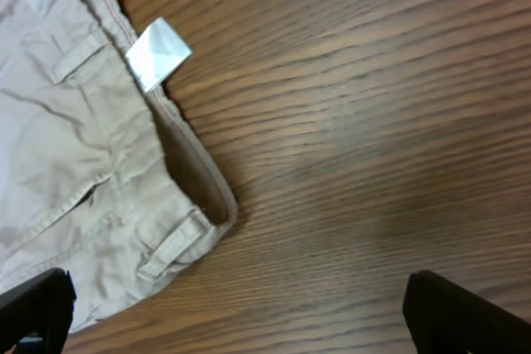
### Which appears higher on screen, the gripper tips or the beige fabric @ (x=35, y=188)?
The beige fabric @ (x=35, y=188)

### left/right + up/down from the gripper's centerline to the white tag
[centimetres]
Left: 5.7 cm, up: 3.5 cm

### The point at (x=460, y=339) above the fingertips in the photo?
No

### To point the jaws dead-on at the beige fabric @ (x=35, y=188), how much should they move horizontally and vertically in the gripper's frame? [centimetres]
Left: 15.8 cm, down: 6.4 cm

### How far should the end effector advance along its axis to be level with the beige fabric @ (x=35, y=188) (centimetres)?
Around 16.6 cm

